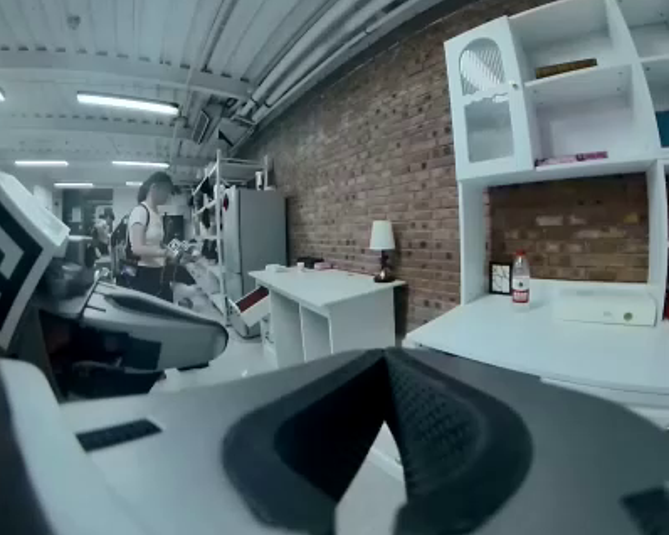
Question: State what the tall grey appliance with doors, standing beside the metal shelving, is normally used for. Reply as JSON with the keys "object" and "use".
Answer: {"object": "refrigerator", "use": "keeping food and drinks cold"}

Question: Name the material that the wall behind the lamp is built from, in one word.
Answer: Brick

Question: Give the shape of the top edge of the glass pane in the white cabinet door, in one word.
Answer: Arched

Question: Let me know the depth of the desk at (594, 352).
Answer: 0.43 meters.

